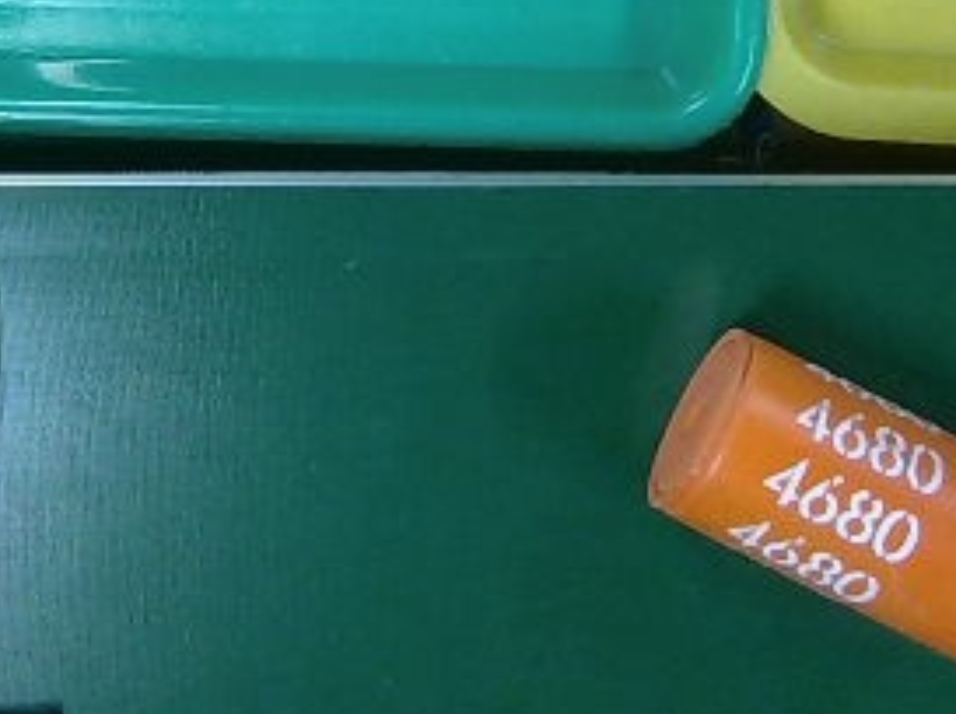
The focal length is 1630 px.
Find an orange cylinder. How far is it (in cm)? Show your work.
Location: (859, 498)
Opposite edges: (812, 589), (902, 410)
Size in the image = sqrt((902 - 812)^2 + (589 - 410)^2) = 200 px
Real size ≈ 4.6 cm
Distance = focal length * real size / size in the image = 1630 * 4.6 / 200 = 37.5 cm
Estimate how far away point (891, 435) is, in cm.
36.9
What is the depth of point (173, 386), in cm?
39.8
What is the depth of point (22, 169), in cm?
46.0
